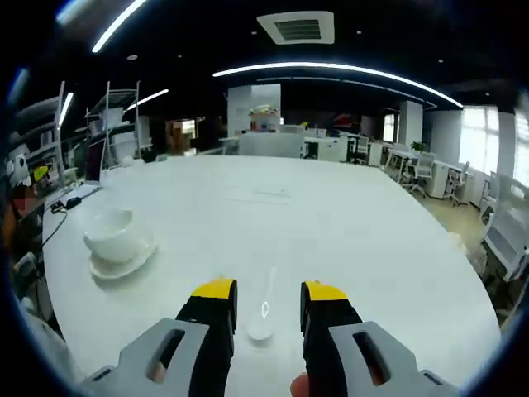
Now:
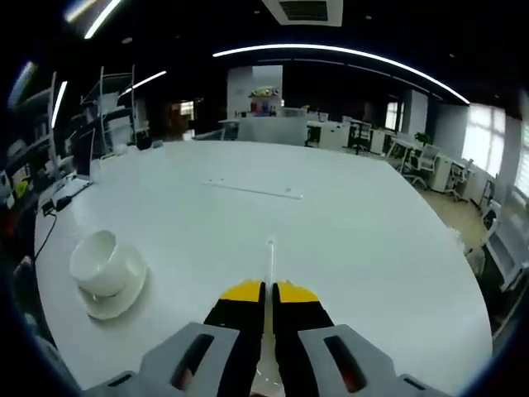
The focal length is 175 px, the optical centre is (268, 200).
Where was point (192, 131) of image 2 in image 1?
[193, 150]
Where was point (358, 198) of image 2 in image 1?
[344, 195]
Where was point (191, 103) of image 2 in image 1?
[192, 122]
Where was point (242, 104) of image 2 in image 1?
[242, 122]
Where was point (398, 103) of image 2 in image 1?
[395, 115]
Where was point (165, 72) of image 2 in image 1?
[168, 90]
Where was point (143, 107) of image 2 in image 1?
[146, 124]
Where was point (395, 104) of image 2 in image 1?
[392, 117]
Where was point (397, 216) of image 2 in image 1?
[381, 207]
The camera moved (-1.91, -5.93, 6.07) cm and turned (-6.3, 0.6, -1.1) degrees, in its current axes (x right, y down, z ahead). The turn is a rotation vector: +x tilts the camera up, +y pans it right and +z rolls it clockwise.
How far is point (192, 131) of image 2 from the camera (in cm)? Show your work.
In image 1: (193, 150)
Lens distortion: too large to triangulate
Depth ≈ 486.4 cm
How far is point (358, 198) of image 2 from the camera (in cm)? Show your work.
In image 1: (344, 195)
Lens distortion: too large to triangulate
Depth ≈ 42.7 cm
